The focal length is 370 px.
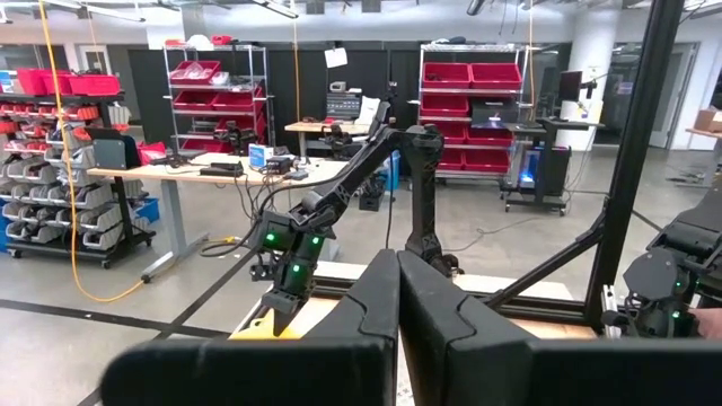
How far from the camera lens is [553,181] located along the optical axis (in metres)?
3.84

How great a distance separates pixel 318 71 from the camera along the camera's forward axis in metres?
4.78

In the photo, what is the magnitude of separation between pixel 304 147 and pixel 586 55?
3.66m

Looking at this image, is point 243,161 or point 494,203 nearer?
point 243,161

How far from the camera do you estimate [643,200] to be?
4206mm

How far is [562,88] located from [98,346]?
4.30 meters

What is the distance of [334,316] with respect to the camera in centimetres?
6.7

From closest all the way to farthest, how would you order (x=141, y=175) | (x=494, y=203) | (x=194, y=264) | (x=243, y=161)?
(x=141, y=175), (x=243, y=161), (x=194, y=264), (x=494, y=203)

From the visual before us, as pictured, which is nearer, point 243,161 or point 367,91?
point 243,161

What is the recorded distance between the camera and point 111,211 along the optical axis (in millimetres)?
2713

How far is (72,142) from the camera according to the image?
244.7cm

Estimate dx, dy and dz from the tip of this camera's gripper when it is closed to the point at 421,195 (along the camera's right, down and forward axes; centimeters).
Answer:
(11.2, -4.2, 66.7)

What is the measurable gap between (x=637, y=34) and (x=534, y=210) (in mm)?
2605

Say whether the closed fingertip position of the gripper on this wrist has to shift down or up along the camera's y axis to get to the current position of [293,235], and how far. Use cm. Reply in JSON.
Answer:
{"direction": "down", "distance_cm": 3.2}

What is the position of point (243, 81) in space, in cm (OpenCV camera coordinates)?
(-159.9, -164.9, 481.0)

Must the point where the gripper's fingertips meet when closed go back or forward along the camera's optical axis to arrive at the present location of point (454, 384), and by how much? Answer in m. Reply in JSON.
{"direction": "back", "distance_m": 0.052}

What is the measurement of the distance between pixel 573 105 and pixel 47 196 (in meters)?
4.67

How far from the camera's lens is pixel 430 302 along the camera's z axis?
0.240ft

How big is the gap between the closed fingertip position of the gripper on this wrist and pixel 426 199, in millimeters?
684

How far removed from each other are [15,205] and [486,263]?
362.8cm

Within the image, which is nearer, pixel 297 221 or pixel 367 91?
pixel 297 221

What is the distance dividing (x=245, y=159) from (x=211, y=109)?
2.63 meters

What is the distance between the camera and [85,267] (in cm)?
269.4

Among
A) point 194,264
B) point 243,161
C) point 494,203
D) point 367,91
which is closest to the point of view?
point 243,161

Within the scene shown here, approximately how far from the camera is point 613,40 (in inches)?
172.39

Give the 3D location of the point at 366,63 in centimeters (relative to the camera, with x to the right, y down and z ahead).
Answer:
(2.6, -182.5, 465.9)

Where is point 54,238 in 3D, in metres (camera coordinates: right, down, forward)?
(-2.397, 0.249, 2.797)
